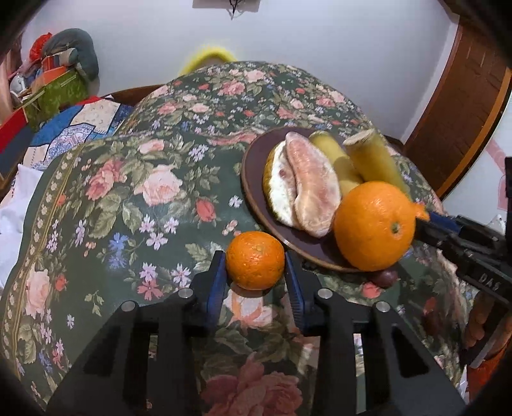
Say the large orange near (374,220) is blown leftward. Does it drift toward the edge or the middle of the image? the middle
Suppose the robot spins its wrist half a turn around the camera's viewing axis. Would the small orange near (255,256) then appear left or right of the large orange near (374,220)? right
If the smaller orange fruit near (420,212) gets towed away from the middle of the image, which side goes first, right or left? right
